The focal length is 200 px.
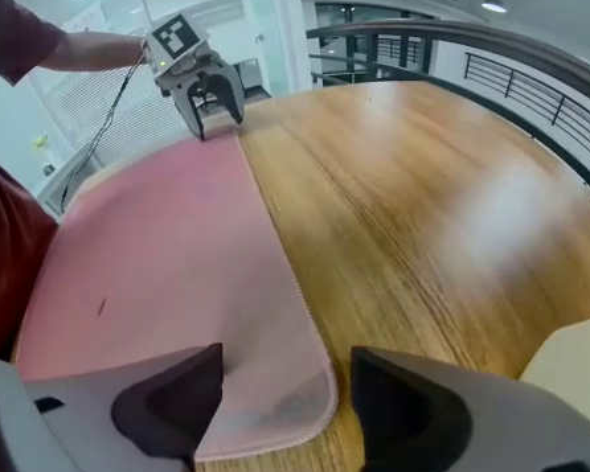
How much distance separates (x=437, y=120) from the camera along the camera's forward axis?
0.29 m

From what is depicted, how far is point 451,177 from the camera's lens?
194mm

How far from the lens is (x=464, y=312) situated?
4.31 inches

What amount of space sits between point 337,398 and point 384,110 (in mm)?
419

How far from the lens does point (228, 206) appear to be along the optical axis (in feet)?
0.65

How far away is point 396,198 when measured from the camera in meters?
0.18

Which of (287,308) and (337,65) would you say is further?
(337,65)

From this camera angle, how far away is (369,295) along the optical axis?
128 mm

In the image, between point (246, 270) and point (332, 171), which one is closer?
point (246, 270)

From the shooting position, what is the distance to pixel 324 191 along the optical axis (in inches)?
7.74

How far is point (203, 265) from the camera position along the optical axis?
0.514 feet

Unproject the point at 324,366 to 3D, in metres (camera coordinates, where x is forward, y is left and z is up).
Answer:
(0.103, -0.018, -0.076)

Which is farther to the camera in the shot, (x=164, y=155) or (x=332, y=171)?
(x=164, y=155)

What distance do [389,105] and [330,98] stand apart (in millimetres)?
123

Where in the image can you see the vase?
[584,349]

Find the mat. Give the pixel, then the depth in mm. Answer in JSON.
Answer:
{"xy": [275, 417], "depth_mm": 87}

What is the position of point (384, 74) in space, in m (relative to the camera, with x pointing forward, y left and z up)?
(4.753, -2.627, 4.724)

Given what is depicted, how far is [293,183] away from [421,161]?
158 millimetres

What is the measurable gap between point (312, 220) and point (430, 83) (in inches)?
25.87
